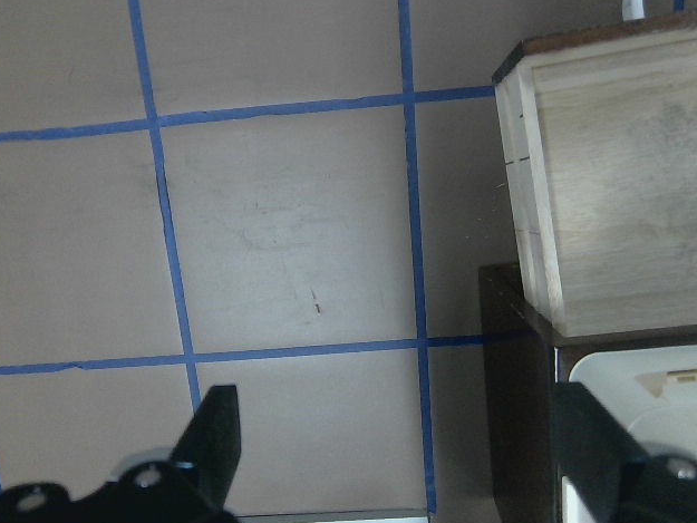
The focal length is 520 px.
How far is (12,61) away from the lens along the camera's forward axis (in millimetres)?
488

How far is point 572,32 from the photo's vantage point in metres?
0.295

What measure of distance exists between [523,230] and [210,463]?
301 millimetres

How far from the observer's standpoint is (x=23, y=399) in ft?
1.842

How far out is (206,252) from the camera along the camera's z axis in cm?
51.7

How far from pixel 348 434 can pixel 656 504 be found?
488 millimetres

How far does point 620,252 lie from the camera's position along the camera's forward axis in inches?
14.57

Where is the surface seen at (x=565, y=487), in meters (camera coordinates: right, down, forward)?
(0.129, 0.135, 0.307)

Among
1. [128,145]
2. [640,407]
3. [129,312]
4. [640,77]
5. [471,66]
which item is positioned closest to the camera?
[640,407]

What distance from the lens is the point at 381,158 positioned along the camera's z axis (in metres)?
0.490

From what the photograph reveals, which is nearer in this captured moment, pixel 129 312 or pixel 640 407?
pixel 640 407

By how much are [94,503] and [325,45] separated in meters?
0.444

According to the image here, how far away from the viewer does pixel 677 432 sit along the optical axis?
22.4cm

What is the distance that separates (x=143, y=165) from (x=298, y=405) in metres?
0.285

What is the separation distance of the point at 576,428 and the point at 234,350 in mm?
449

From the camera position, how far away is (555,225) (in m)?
0.371

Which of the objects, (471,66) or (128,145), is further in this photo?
(128,145)

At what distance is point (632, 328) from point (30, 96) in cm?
55.8

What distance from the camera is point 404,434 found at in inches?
21.56

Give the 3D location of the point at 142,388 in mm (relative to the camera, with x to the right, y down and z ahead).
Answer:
(-217, 134, 552)

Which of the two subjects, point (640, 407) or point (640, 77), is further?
point (640, 77)

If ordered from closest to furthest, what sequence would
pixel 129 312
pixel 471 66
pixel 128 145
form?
pixel 471 66 → pixel 128 145 → pixel 129 312

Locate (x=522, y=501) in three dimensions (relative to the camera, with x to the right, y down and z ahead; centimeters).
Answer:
(13.9, 19.2, 41.3)
